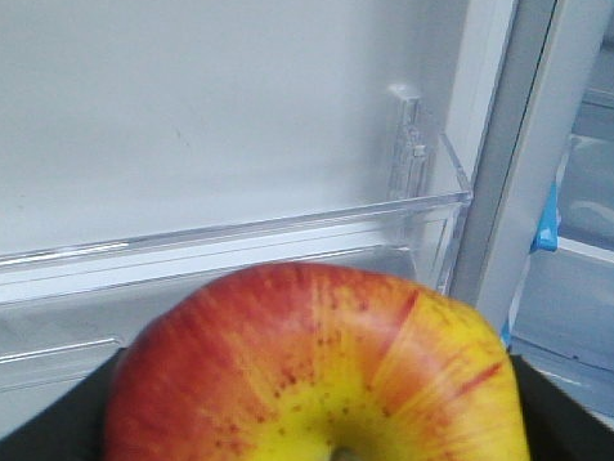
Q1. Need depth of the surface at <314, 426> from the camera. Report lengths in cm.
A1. 8.7

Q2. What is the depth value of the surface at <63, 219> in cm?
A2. 34.6

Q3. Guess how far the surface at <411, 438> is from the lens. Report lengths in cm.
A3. 8.6

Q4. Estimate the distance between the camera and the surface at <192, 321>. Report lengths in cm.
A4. 9.2

